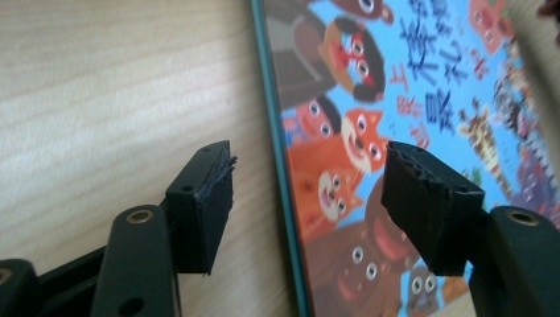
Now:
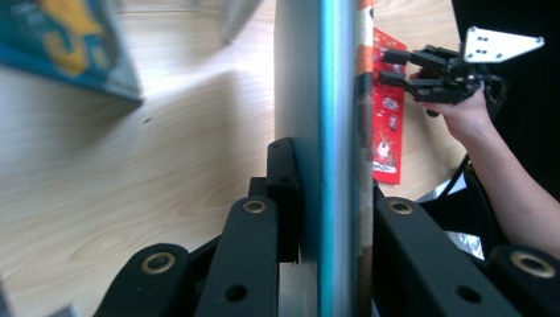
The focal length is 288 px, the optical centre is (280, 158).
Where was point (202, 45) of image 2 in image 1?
out of view
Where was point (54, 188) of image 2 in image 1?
out of view
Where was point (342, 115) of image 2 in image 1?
moved
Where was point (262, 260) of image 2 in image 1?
on the gripper
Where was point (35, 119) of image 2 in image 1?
out of view
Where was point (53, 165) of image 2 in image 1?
out of view
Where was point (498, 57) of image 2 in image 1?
out of view
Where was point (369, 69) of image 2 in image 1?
moved
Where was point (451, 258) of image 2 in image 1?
on the gripper
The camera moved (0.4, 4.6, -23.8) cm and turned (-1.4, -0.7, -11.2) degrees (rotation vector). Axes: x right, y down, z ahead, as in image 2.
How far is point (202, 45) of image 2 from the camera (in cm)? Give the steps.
Match in image 1: out of view, so can't triangulate
Estimated depth ~ 32.3 cm
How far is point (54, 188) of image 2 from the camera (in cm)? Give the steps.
Match in image 1: out of view, so can't triangulate
Estimated depth ~ 24.7 cm
